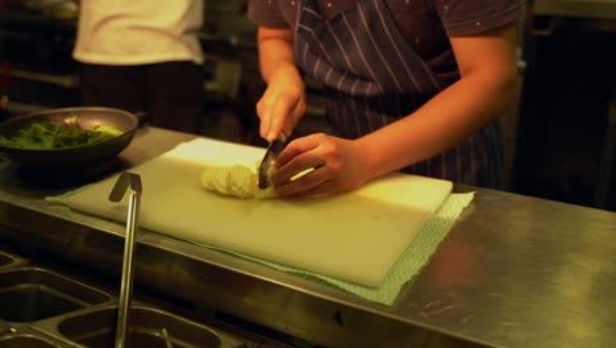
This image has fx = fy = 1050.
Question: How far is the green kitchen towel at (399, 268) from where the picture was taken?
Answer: 1.54 m

